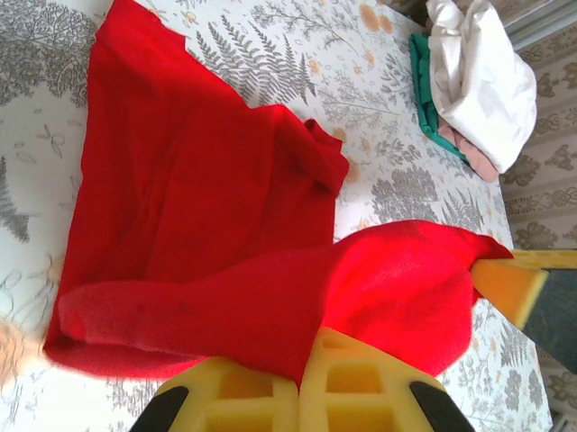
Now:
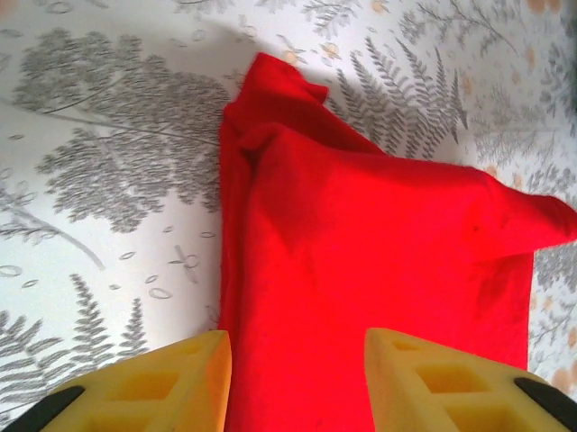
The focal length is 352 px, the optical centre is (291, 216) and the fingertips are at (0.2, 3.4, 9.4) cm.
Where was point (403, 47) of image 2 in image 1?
[254, 28]
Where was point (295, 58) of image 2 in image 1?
[156, 14]
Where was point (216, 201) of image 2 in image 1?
[83, 99]
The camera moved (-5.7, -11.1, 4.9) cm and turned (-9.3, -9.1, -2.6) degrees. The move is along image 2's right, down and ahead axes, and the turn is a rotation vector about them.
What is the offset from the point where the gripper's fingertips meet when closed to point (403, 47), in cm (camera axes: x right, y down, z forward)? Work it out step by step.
Same point in image 1: (254, 28)
Lens distortion: small
Corrected for the turn = (254, 28) rotated by (9.3, 9.1, 2.6) degrees = (320, -53)
Disparity in y = -53 − 47 = -100 px
Pixels from centre = -53 − 216 = -269 px
Depth = (focal length × move down − pixels from centre × move ahead) / disparity = (352 × (-11.1) − (-269) × 4.9) / (-100) = (-3907.2 − (-1318.1)) / (-100) = -2589.1 / (-100) = 25.9 cm
Right of the camera ≈ 8.3 cm
Down from the camera ≈ -12.6 cm
From the fingertips = (right, down, depth) − fingertips = (8.3, -12.6, 25.9) − (0.2, 3.4, 9.4) = (8.1, -16.0, 16.5) cm
Between the fingers? no
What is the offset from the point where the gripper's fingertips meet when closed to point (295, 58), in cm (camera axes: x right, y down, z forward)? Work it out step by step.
Same point in image 1: (156, 14)
Lens distortion: small
Corrected for the turn = (156, 14) rotated by (9.3, 9.1, 2.6) degrees = (216, -63)
Disparity in y = -63 − 58 = -121 px
Pixels from centre = -63 − 216 = -279 px
Depth = (focal length × move down − pixels from centre × move ahead) / disparity = (352 × (-11.1) − (-279) × 4.9) / (-121) = (-3907.2 − (-1367.1)) / (-121) = -2540.1 / (-121) = 21.0 cm
Right of the camera = (x − centre x) × depth / focal length = (295 − 291) × 21.0 / 352 = 0.2 cm
Down from the camera = (y − centre y) × depth / focal length = (58 − 216) × 21.0 / 352 = -9.4 cm
From the fingertips = (right, down, depth) − fingertips = (0.2, -9.4, 21.0) − (0.2, 3.4, 9.4) = (0.0, -12.8, 11.6) cm
Between the fingers? no
